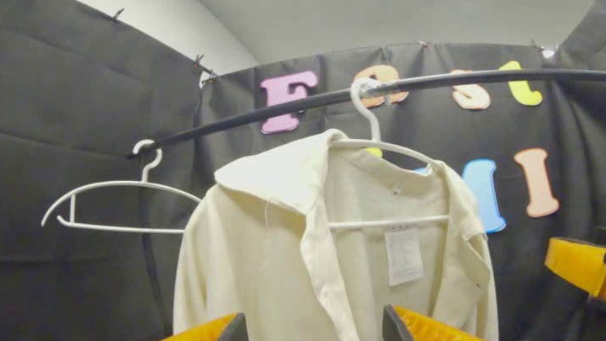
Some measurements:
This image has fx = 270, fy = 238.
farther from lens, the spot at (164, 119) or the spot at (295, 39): The spot at (295, 39)
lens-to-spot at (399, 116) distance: 42.1 inches
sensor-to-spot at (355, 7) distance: 84.2 inches
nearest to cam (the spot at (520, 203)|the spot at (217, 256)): The spot at (217, 256)
